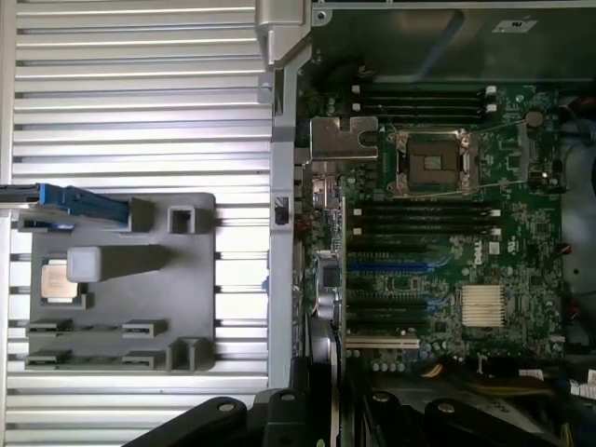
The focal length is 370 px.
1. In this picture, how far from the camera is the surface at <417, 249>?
It's about 0.402m away.
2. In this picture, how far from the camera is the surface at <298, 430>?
It's about 0.080m away.
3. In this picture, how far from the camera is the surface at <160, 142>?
It's about 0.442m away.
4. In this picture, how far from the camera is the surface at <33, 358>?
It's about 0.401m away.
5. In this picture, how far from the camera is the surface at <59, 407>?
It's about 0.429m away.
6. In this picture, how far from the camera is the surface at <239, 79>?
It's about 0.440m away.
